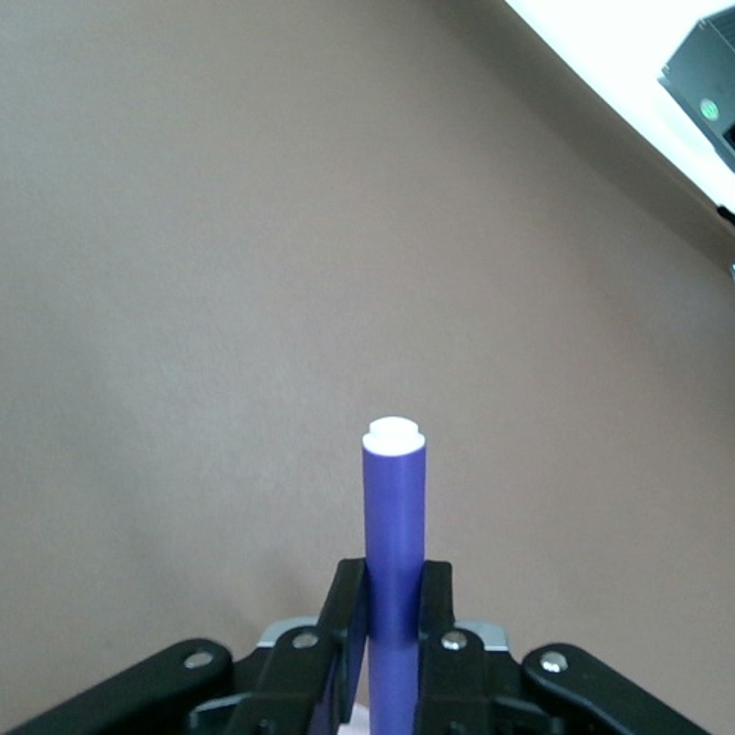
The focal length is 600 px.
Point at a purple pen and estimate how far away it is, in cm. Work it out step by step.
Pixel: (392, 443)
Edge pixels: (369, 575), (420, 575)
Apparent span = 420 − 369 = 51 px
Real span ≈ 1.3 cm
Depth = focal length × real span / apparent span = 600 × 1.3 / 51 = 15.3 cm
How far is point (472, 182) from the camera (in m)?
0.392
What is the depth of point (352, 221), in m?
0.362
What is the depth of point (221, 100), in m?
0.369
